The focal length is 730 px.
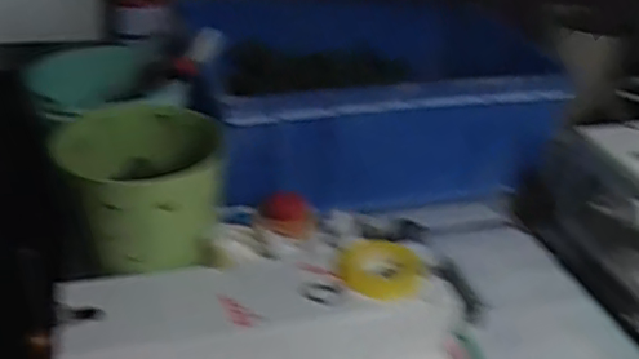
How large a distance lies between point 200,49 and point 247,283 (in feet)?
0.676

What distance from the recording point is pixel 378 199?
26.99 inches

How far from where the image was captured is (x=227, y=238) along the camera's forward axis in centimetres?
52.2

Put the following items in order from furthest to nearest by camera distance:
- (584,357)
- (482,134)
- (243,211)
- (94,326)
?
(482,134) > (243,211) > (584,357) > (94,326)

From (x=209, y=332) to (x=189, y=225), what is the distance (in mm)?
79

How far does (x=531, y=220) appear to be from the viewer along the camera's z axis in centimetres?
69.7

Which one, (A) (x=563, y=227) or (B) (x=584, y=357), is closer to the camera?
(B) (x=584, y=357)

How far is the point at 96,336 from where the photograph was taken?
451mm

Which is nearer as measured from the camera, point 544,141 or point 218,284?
point 218,284

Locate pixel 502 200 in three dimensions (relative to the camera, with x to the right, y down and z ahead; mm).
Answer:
(181, 21, 717)

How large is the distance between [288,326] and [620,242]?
0.279 metres

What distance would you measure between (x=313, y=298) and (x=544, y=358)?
6.48 inches

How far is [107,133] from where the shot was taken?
553 millimetres

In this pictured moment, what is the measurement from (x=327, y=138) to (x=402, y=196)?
116 millimetres

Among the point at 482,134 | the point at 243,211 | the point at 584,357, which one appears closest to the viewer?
the point at 584,357

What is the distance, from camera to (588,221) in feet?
2.045

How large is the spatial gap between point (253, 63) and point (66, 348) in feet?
1.149

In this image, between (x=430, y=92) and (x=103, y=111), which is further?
(x=430, y=92)

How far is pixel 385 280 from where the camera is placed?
501mm

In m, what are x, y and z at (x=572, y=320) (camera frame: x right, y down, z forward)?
(0.188, 0.105, 0.540)

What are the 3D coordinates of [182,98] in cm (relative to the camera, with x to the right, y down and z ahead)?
(-11.1, -6.5, 59.2)

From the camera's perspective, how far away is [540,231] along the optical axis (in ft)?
2.185

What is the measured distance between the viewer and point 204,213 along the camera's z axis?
1.621ft
